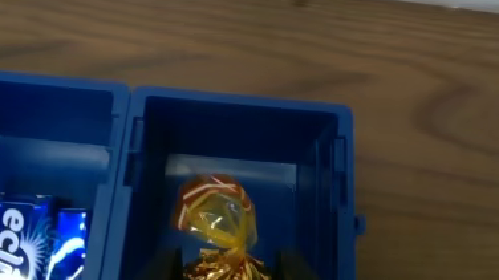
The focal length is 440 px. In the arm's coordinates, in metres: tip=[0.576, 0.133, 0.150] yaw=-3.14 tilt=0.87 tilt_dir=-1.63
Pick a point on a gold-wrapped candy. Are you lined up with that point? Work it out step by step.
Gold-wrapped candy: pixel (228, 278)
Spot straight below the gripper: (237, 250)
Offset right in the picture ≈ -0.003 m
Offset up in the picture ≈ -0.006 m
Picture right, in the arm's axes = (cos(yaw), sin(yaw)) = (cos(-3.14), sin(-3.14)) = (-1.000, -0.002)
Picture up, in the arm's axes = (-sin(yaw), cos(yaw)) = (0.002, -1.000)
Move = offset right * picture right + offset up * picture up = -0.003 * (-1.000, -0.002) + (-0.006) * (0.002, -1.000) = (0.003, 0.006) m
Goal = tip + move = (0.576, 0.133) + (0.003, 0.006) = (0.579, 0.139) m
Length of the move = sqrt(0.003^2 + 0.006^2) = 0.007 m
Lined up (within 0.02 m)? 0.007 < 0.02, so yes
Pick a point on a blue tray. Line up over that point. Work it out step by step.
Blue tray: pixel (272, 141)
Spot straight below the gripper: (237, 250)
Offset right in the picture ≈ 0.026 m
Offset up in the picture ≈ 0.066 m
Picture right, in the arm's axes = (cos(yaw), sin(yaw)) = (cos(-3.14), sin(-3.14)) = (-1.000, -0.002)
Picture up, in the arm's axes = (-sin(yaw), cos(yaw)) = (0.002, -1.000)
Move = offset right * picture right + offset up * picture up = 0.026 * (-1.000, -0.002) + 0.066 * (0.002, -1.000) = (-0.026, -0.066) m
Goal = tip + move = (0.576, 0.133) + (-0.026, -0.066) = (0.550, 0.067) m
Length of the move = sqrt((-0.026)^2 + (-0.066)^2) = 0.071 m
Lined up before the move (within 0.02 m)? 0.071 >= 0.02, so no
